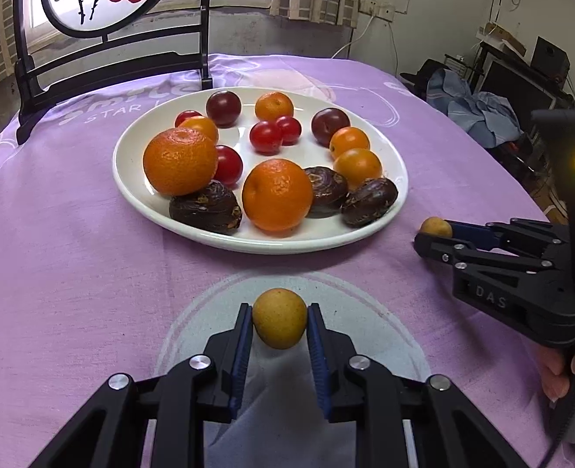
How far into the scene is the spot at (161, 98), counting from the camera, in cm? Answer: 32.2 cm
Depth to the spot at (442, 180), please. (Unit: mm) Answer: 269 mm
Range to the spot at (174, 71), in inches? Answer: 14.5 in
